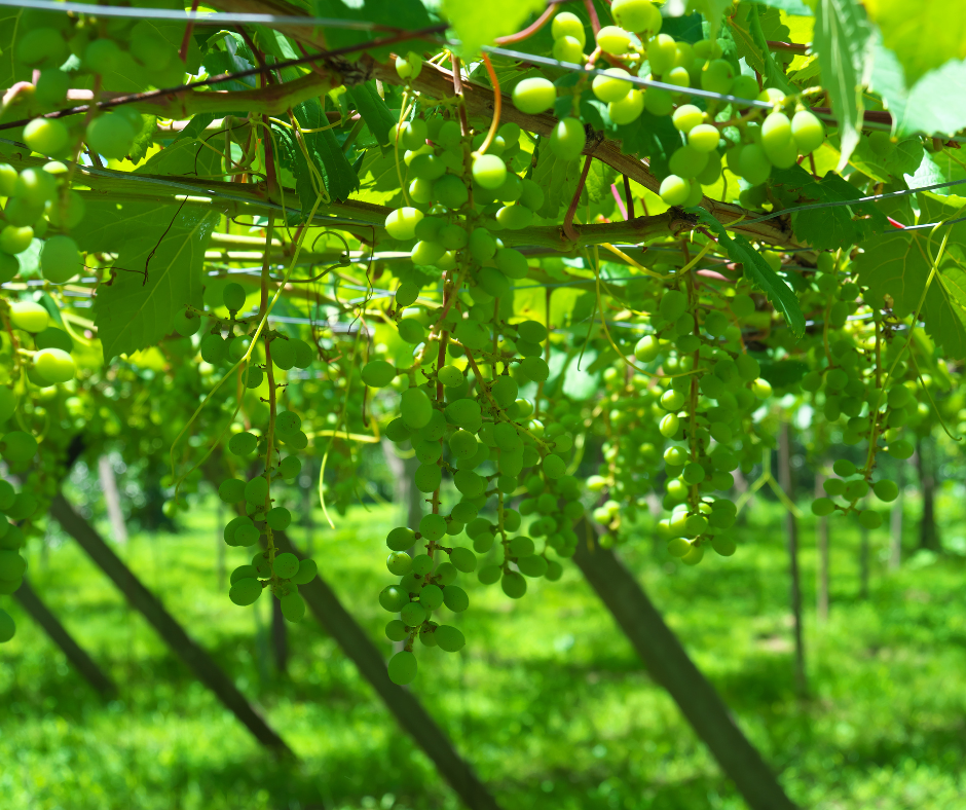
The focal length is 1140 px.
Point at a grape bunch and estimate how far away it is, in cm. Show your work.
Pixel: (469, 383)
Edges: (456, 120), (460, 647)
Apparent size = √((460 − 456)² + (647 − 120)²) = 527 px
Physical size ≈ 28.8 cm
Depth = focal length × physical size ÷ apparent size = 1140 × 28.8 ÷ 527 = 62.3 cm
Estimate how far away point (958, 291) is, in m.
0.73
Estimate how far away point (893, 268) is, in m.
0.73
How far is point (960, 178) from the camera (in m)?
0.73
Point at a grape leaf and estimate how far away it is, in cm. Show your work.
Pixel: (144, 268)
Edges: (123, 353), (156, 205)
Apparent size = √((156 − 123)² + (353 − 205)²) = 152 px
Physical size ≈ 9.7 cm
Depth = focal length × physical size ÷ apparent size = 1140 × 9.7 ÷ 152 = 72.8 cm
